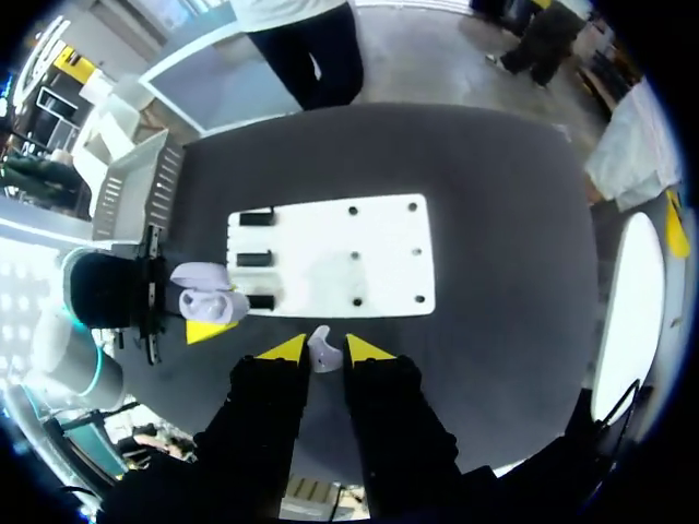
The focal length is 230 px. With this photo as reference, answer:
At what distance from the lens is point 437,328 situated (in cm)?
27.2

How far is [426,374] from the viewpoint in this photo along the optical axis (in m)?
0.267

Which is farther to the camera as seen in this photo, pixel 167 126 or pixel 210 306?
pixel 167 126

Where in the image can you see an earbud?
(324,349)

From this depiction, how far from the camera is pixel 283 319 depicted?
31.2 centimetres

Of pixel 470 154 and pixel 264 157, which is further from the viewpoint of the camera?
pixel 264 157

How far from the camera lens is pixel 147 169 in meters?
0.414

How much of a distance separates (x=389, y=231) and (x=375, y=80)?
1345 millimetres

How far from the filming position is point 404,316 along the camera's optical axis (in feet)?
0.927

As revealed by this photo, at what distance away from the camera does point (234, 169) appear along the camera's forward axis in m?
0.360

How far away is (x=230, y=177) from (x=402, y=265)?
1.035 feet

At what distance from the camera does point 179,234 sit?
0.369 meters

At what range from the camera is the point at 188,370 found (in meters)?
0.333

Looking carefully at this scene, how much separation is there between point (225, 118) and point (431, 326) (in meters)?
1.705

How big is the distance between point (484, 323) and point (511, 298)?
0.183 ft

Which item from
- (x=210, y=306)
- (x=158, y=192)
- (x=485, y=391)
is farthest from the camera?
(x=158, y=192)

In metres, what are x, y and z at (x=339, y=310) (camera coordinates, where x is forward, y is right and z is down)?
(0.295, 0.004, 0.072)

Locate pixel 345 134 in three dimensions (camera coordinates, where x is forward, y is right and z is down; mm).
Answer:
(329, 15, -189)
